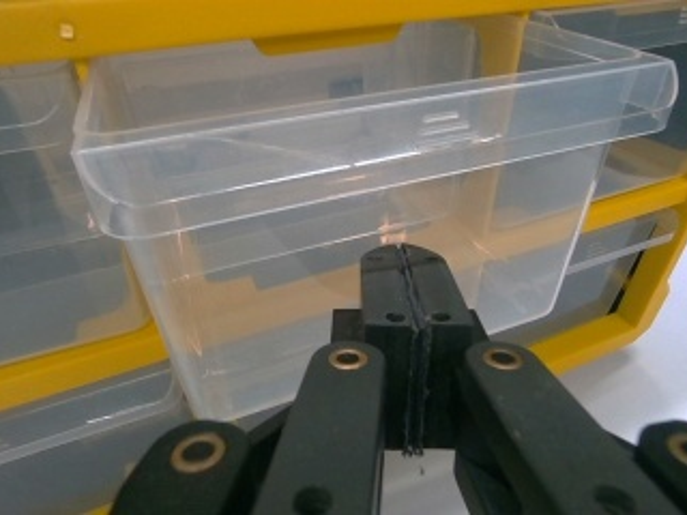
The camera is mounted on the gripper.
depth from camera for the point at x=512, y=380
Roughly 6.8 centimeters from the viewpoint.
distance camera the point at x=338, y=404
Looks like 6.3 centimeters.
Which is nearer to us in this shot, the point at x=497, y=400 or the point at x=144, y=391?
That would be the point at x=497, y=400.
